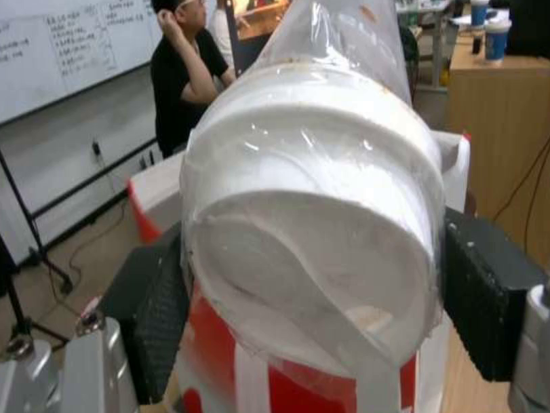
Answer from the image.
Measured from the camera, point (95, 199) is 2.62m away.
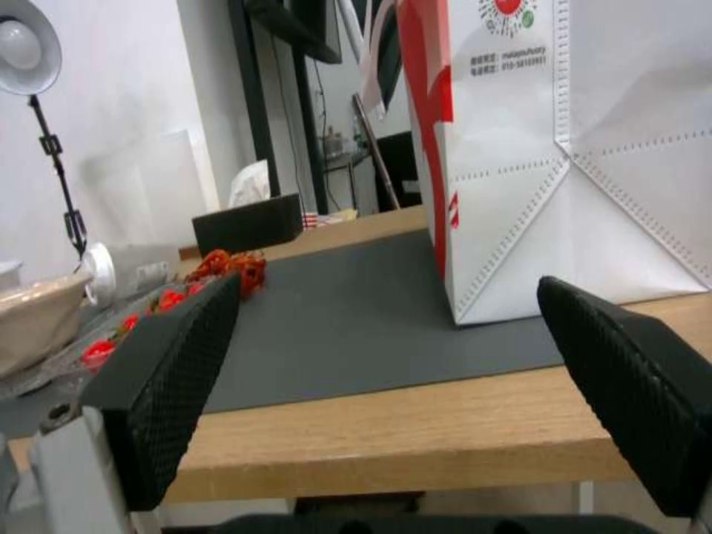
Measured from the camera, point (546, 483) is 0.19m away.
